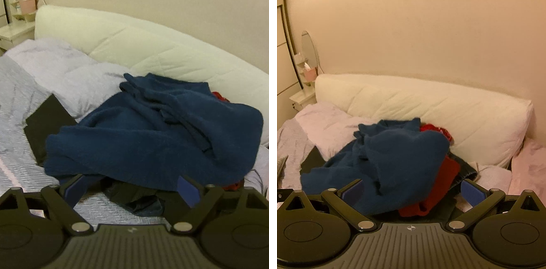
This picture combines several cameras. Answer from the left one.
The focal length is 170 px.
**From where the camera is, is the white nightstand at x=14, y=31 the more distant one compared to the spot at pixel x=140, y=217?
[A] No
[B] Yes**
[B] Yes

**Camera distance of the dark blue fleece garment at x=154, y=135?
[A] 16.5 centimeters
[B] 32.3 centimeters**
[B] 32.3 centimeters

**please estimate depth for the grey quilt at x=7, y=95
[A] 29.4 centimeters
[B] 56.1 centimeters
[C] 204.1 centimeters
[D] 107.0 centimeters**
[B] 56.1 centimeters

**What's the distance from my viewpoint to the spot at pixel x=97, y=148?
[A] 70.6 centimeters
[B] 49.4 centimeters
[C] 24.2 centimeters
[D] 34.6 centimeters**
[D] 34.6 centimeters

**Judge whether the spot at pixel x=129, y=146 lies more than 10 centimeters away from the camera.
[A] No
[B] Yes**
[B] Yes

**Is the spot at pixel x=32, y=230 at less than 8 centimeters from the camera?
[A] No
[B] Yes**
[B] Yes

